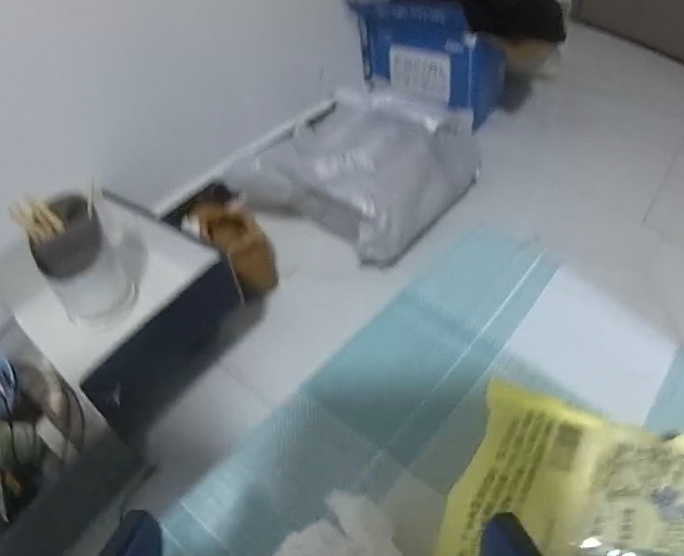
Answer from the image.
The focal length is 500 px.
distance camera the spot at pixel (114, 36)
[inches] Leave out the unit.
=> 26.9
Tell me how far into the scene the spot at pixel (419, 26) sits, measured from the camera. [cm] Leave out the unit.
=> 99.1
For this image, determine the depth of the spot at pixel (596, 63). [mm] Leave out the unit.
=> 1533
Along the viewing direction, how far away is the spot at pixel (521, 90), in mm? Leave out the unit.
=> 1333
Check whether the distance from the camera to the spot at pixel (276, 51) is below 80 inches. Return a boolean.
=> true
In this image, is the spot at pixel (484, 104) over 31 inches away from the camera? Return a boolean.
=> true
